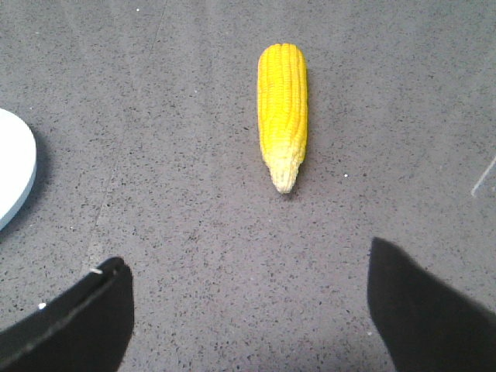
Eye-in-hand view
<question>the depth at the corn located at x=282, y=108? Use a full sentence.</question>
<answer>The distance between the lens and the corn located at x=282, y=108 is 34.6cm.</answer>
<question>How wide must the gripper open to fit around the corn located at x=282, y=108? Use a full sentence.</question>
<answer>The estimated width of the corn located at x=282, y=108 is 4.7cm.</answer>
